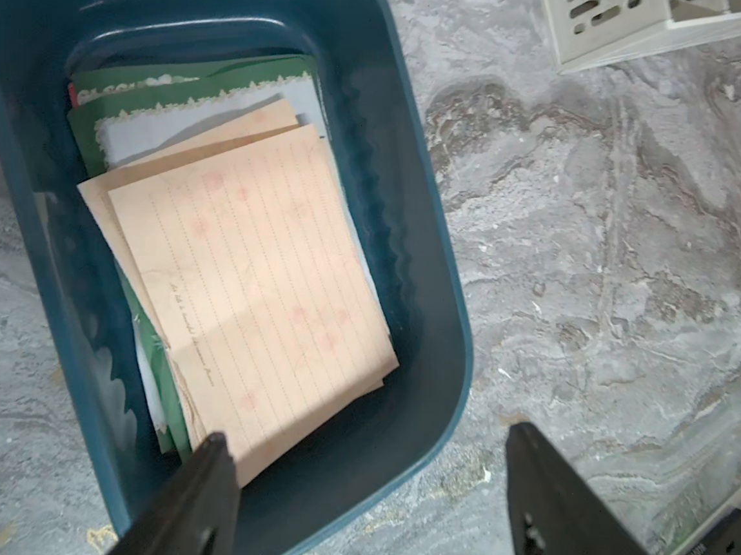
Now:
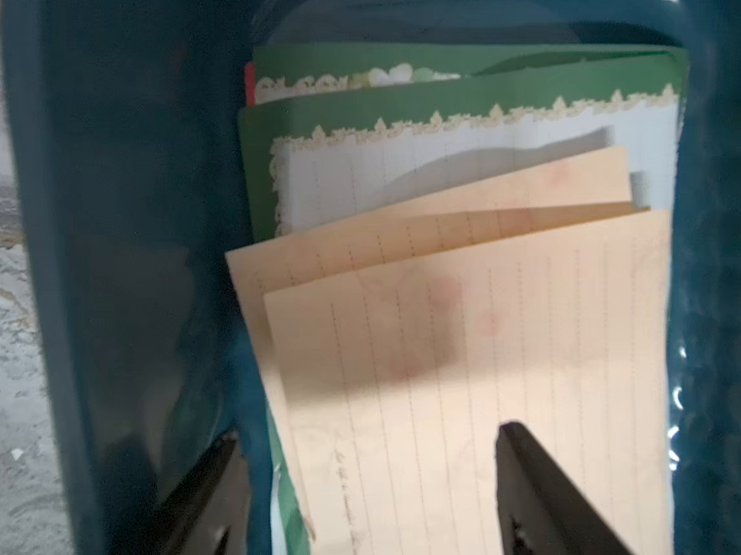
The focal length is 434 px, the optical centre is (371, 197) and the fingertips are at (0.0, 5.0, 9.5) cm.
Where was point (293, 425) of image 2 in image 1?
[141, 273]
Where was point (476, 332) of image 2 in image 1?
[236, 200]
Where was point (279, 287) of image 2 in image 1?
[116, 187]
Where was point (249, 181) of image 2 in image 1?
[82, 148]
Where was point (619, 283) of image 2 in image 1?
[298, 165]
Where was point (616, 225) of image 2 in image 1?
[294, 133]
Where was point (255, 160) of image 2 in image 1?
[84, 136]
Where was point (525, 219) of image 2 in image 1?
[248, 140]
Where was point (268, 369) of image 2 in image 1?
[118, 242]
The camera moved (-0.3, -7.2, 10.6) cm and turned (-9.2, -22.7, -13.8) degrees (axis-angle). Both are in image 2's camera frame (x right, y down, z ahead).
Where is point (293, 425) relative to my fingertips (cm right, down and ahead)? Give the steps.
Same point in image 1: (141, 273)
Lens distortion: small
Corrected for the turn = (141, 273) rotated by (9.2, 22.7, 13.8) degrees = (329, 167)
Disparity in y = 167 − 425 = -258 px
Pixels from centre = 167 − 197 = -30 px
Depth = (focal length × move down − pixels from centre × move ahead) ÷ disparity = (434 × (-7.2) − (-30) × 10.6) ÷ (-258) = (-3124.8 − (-318)) ÷ (-258) = -2806.8 ÷ (-258) = 10.9 cm
Right of the camera ≈ -2.0 cm
Down from the camera ≈ 5.4 cm
Offset = (right, down, depth) − fingertips = (-2.0, 5.4, 10.9) − (0.0, 5.0, 9.5) = (-2.0, 0.4, 1.4) cm
Between the fingers? maybe
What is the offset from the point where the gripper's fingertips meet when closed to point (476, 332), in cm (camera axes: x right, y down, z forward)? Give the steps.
Same point in image 1: (236, 200)
Lens distortion: small
Corrected for the turn = (236, 200) rotated by (9.2, 22.7, 13.8) degrees = (422, 120)
Disparity in y = 120 − 332 = -212 px
Pixels from centre = 120 − 197 = -77 px
Depth = (focal length × move down − pixels from centre × move ahead) ÷ disparity = (434 × (-7.2) − (-77) × 10.6) ÷ (-212) = (-3124.8 − (-816.2)) ÷ (-212) = -2308.6 ÷ (-212) = 10.9 cm
Right of the camera ≈ 2.6 cm
Down from the camera ≈ 3.1 cm
Offset = (right, down, depth) − fingertips = (2.6, 3.1, 10.9) − (0.0, 5.0, 9.5) = (2.6, -1.9, 1.4) cm
Between the fingers? no
